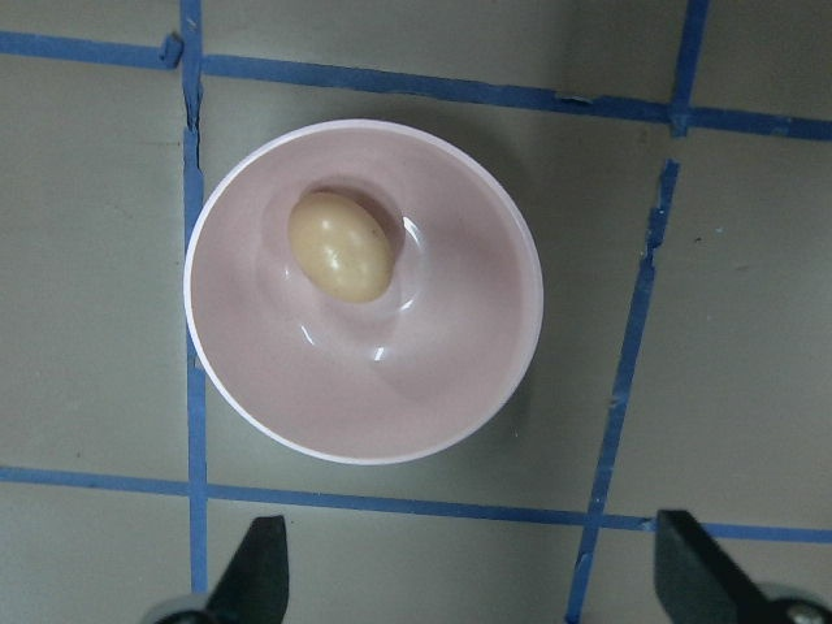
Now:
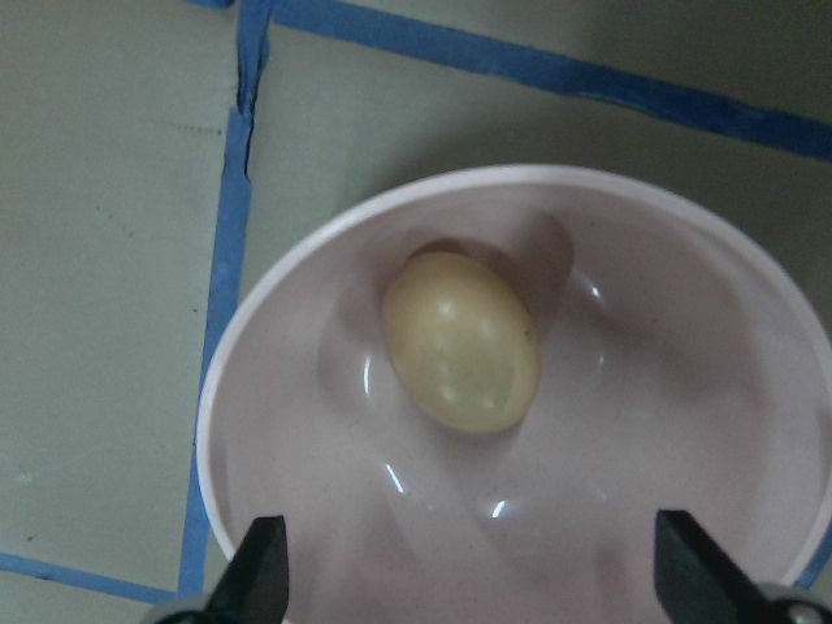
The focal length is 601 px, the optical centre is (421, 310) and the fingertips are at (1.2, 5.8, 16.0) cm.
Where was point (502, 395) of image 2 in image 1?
[370, 277]
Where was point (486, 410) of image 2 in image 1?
[362, 288]
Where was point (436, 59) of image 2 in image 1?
[302, 82]
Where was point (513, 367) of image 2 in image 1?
[374, 257]
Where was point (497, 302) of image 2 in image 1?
[357, 217]
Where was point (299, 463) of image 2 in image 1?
[253, 340]
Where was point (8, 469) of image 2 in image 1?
[60, 401]
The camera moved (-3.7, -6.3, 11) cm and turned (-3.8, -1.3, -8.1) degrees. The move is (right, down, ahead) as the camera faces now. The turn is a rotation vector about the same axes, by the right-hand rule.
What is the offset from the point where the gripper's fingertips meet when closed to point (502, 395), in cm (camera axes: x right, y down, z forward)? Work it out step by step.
In image 1: (370, 277)
Lens distortion: small
Without the rotation = (370, 277) rotated by (3.8, 1.3, 8.1) degrees = (391, 231)
Parallax in y = 231 − 395 = -164 px
Pixels from centre = 231 − 310 = -79 px
Depth = (focal length × move down − pixels from centre × move ahead) / parallax = (601 × (-6.3) − (-79) × 11) / (-164) = (-3786.3 − (-869)) / (-164) = -2917.3 / (-164) = 17.8 cm
Right of the camera = (x − centre x) × depth / focal length = (502 − 421) × 17.8 / 601 = 2.4 cm
Down from the camera = (y − centre y) × depth / focal length = (395 − 310) × 17.8 / 601 = 2.5 cm
From the fingertips = (right, down, depth) − fingertips = (2.4, 2.5, 17.8) − (1.2, 5.8, 16.0) = (1.2, -3.3, 1.8) cm
Would the fingertips close on that exact spot? no
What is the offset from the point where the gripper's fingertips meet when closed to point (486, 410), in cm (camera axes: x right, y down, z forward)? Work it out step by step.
In image 1: (362, 288)
Lens distortion: small
Without the rotation = (362, 288) rotated by (3.8, 1.3, 8.1) degrees = (382, 241)
Parallax in y = 241 − 410 = -169 px
Pixels from centre = 241 − 310 = -69 px
Depth = (focal length × move down − pixels from centre × move ahead) / parallax = (601 × (-6.3) − (-69) × 11) / (-169) = (-3786.3 − (-759)) / (-169) = -3027.3 / (-169) = 17.9 cm
Right of the camera = (x − centre x) × depth / focal length = (486 − 421) × 17.9 / 601 = 1.9 cm
Down from the camera = (y − centre y) × depth / focal length = (410 − 310) × 17.9 / 601 = 3.0 cm
From the fingertips = (right, down, depth) − fingertips = (1.9, 3.0, 17.9) − (1.2, 5.8, 16.0) = (0.7, -2.8, 1.9) cm
Would the fingertips close on that exact spot? no
